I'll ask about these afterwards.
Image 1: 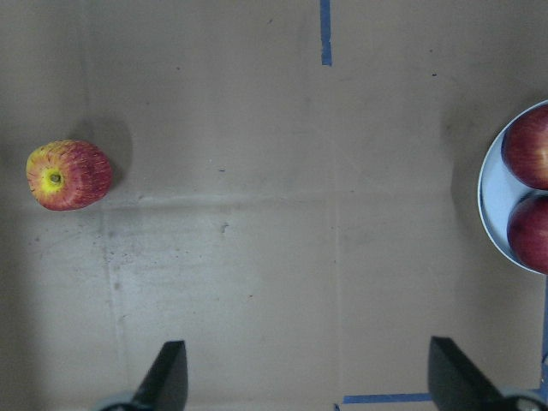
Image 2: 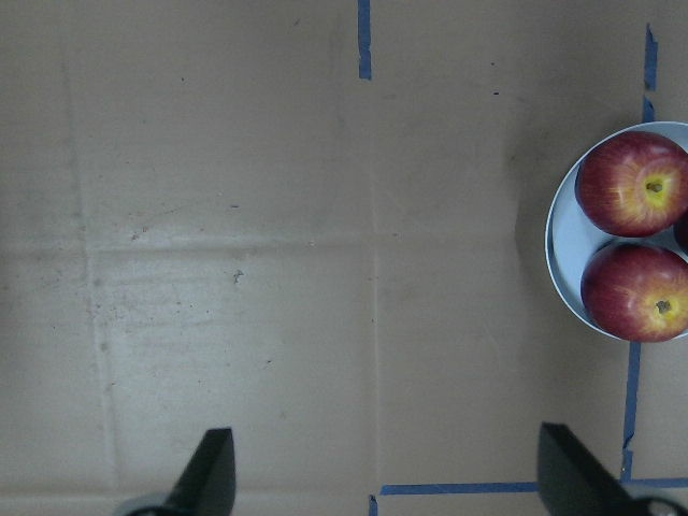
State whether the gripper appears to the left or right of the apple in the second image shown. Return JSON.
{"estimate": "left"}
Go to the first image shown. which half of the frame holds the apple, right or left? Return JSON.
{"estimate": "left"}
